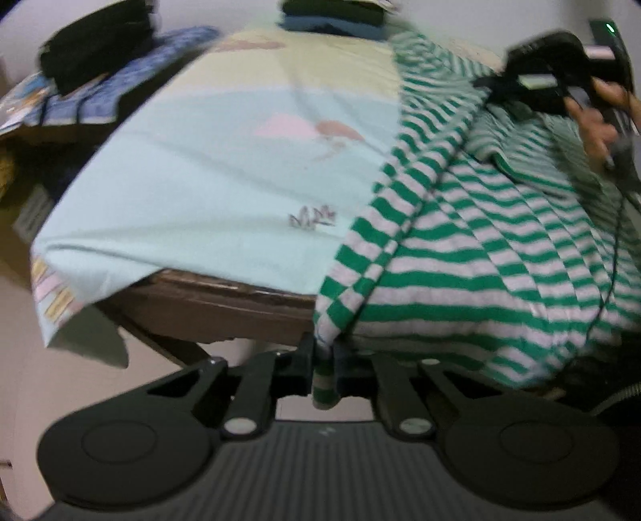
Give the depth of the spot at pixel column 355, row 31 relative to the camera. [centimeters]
43.4 centimeters, roughly.

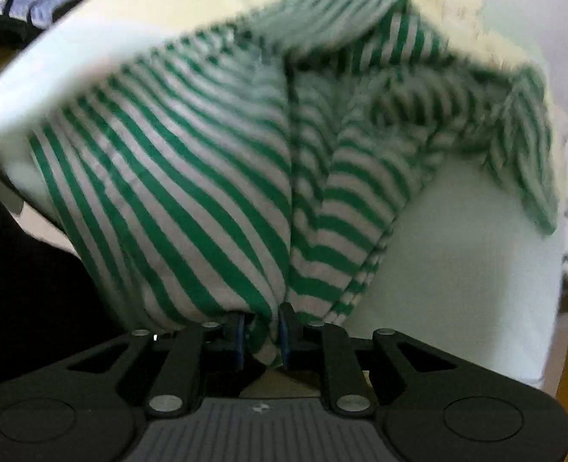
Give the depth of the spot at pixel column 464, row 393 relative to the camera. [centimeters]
5.5 centimeters, roughly.

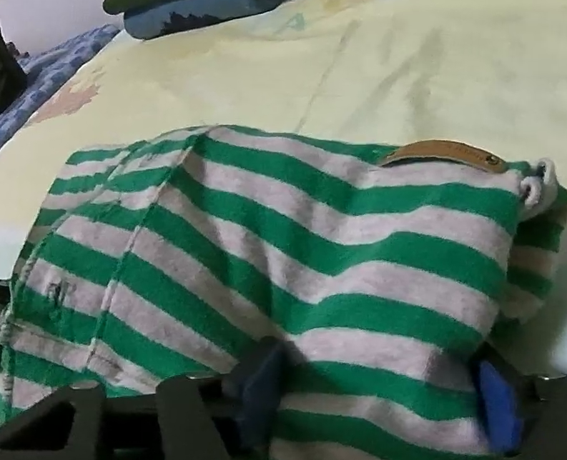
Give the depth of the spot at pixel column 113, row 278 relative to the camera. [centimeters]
15.2 centimeters, roughly.

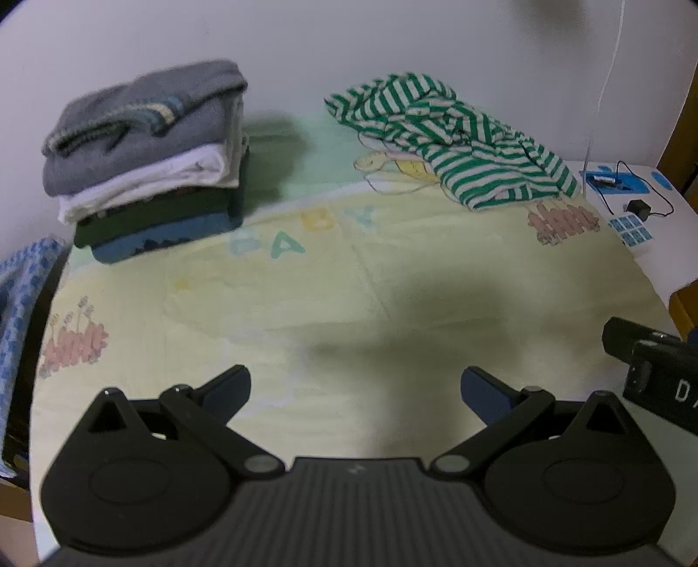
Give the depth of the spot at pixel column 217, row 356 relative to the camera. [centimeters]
25.8 centimeters, roughly.

